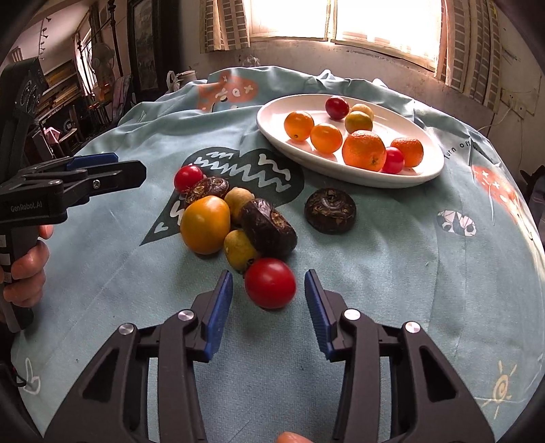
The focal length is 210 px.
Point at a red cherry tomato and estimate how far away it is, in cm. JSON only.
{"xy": [269, 282], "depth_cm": 11.5}
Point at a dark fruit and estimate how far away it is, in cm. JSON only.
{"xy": [330, 210], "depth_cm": 15.3}
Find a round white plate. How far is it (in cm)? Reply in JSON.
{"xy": [388, 125], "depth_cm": 28.0}
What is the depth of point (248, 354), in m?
0.105
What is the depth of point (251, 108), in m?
0.314
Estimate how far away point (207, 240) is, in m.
0.136
